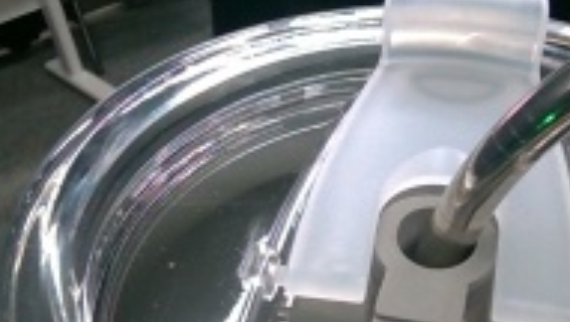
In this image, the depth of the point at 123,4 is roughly 2.62 m.
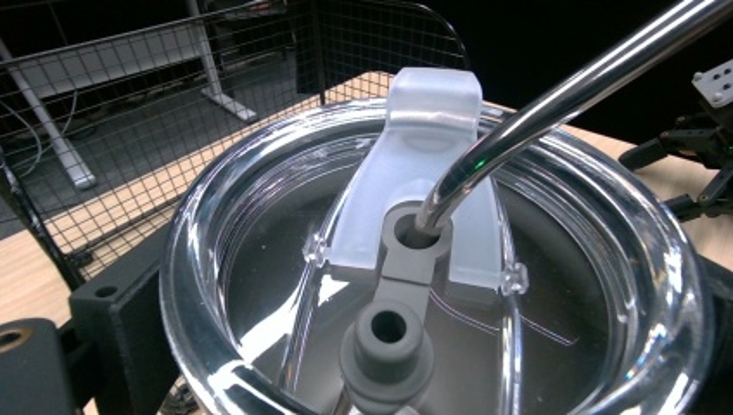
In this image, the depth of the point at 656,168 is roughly 0.44 m.
